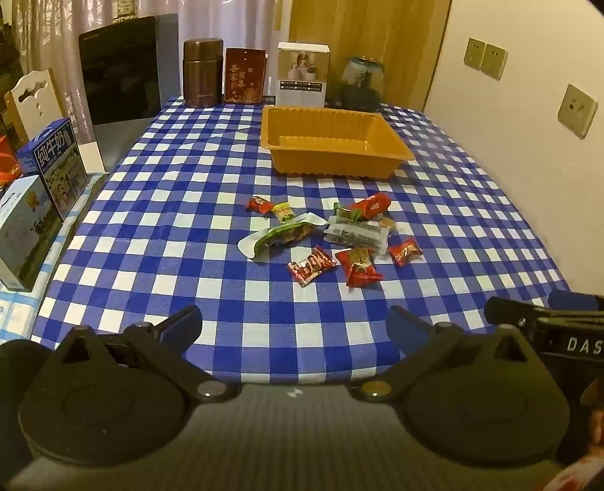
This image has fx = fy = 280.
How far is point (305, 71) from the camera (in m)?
0.644
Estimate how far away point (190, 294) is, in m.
0.302
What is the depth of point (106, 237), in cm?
34.3
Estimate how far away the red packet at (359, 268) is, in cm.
33.6
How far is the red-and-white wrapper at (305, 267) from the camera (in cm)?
36.9
